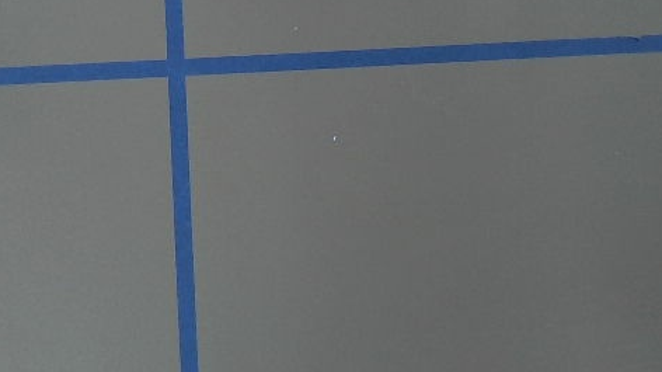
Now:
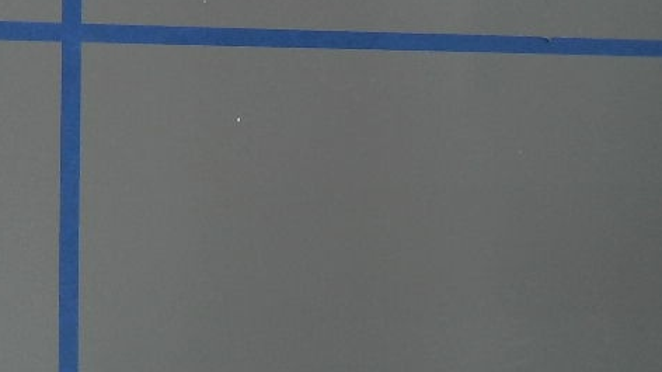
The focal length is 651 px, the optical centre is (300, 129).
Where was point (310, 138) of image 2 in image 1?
[405, 151]
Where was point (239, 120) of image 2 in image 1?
[335, 138]
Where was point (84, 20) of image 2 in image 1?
[187, 55]
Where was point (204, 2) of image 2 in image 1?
[295, 29]
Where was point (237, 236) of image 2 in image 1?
[341, 250]
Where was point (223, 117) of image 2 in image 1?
[320, 136]
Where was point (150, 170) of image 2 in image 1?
[255, 191]
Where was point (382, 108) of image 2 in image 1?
[473, 118]
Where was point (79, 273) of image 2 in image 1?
[195, 291]
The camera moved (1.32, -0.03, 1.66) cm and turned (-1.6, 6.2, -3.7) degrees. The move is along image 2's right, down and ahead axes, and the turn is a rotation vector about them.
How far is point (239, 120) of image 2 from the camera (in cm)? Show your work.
Same point in image 1: (335, 138)
Lens distortion: small
Corrected for the turn = (335, 138) rotated by (1.6, -6.2, 3.7) degrees = (264, 120)
Parallax in x = 264 - 239 = 25 px
Pixels from centre = 264 - 300 = -36 px
Depth = (focal length * move right - pixels from centre * move ahead) / parallax = (651 * 1.32 - (-36) * 1.66) / 25 = (859.32 - (-59.76)) / 25 = 919.08 / 25 = 36.8 cm
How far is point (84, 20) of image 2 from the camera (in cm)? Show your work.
Same point in image 1: (187, 55)
Lens distortion: small
Corrected for the turn = (187, 55) rotated by (1.6, -6.2, 3.7) degrees = (118, 25)
Parallax in x = 118 - 84 = 34 px
Pixels from centre = 118 - 300 = -182 px
Depth = (focal length * move right - pixels from centre * move ahead) / parallax = (651 * 1.32 - (-182) * 1.66) / 34 = (859.32 - (-302.12)) / 34 = 1161.44 / 34 = 34.2 cm
